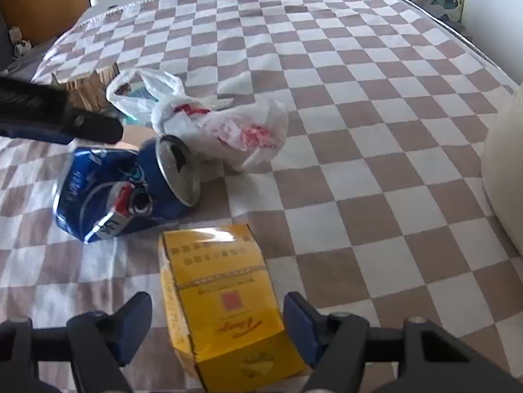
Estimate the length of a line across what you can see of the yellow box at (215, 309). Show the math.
Real size ≈ 6.1 cm
Edges: (167, 328), (272, 287)
Size in pixels = √((272 - 167)² + (328 - 287)²) = 113 px
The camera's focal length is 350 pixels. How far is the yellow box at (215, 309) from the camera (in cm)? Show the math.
Distance from the camera = focal length · real size / size in pixels = 350 · 6.1 / 113 = 18.9 cm
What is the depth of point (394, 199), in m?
0.233
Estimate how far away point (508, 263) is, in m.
0.180
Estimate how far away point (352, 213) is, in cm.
23.2
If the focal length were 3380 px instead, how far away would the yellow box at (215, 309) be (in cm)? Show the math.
Distance from the camera = focal length · real size / size in pixels = 3380 · 6.1 / 113 = 182.5 cm
